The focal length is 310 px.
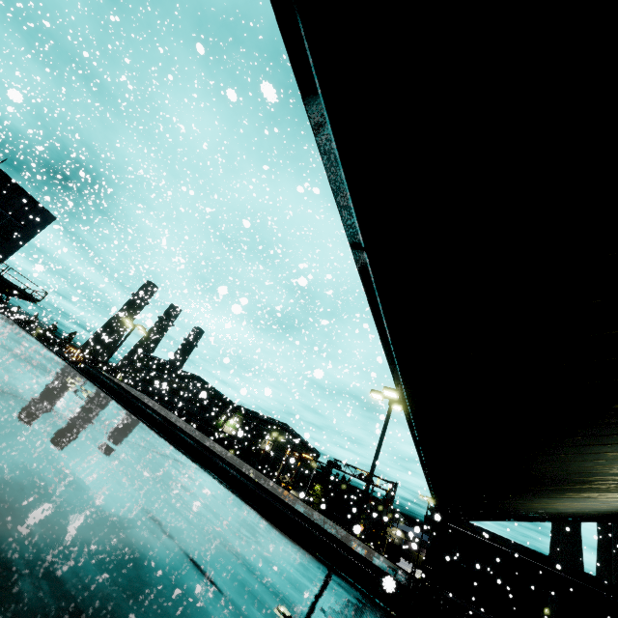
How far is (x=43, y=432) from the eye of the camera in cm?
160

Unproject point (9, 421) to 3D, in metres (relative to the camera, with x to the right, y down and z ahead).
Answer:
(-1.42, 0.53, 1.46)

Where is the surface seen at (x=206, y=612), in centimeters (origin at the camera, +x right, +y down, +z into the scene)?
(-32, 93, 95)

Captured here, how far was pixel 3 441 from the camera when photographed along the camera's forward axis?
1.23 m

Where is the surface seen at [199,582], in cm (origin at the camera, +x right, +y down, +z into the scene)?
(-39, 97, 109)

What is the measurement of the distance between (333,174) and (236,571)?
6.45ft

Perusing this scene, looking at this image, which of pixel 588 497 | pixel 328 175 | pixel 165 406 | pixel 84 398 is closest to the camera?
pixel 328 175

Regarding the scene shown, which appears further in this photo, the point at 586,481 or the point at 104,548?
the point at 586,481

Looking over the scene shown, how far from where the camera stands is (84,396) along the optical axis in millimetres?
3340

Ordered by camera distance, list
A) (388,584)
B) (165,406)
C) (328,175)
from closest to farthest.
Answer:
(328,175)
(388,584)
(165,406)

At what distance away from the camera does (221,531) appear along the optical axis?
1.76 meters

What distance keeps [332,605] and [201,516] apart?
87 centimetres

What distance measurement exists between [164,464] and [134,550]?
1631mm

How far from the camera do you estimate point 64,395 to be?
2.76m

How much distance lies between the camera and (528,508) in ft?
30.8

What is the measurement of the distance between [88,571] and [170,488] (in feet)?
4.22

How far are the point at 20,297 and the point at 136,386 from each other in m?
51.1

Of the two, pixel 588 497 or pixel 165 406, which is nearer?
pixel 588 497

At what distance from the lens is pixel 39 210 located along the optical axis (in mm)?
28266

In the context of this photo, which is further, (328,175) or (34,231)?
(34,231)

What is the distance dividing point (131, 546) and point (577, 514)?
1391 cm

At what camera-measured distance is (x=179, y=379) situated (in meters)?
69.8

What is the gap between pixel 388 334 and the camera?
8.83 feet
